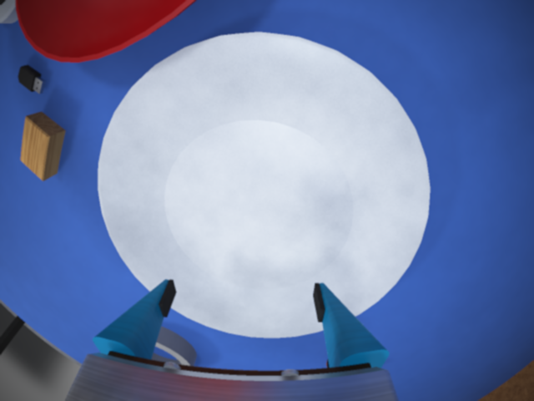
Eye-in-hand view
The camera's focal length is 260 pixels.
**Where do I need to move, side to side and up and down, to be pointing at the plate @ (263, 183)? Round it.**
Slide 1 cm to the right and 2 cm up.

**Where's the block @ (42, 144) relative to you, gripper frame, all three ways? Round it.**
It's 18 cm to the left, 6 cm up and 8 cm forward.

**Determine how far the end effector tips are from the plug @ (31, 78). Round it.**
Close to 25 cm.

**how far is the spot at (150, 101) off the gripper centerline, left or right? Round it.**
Probably 6 cm to the left.

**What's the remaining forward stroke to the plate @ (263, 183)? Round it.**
8 cm from the fingertips.

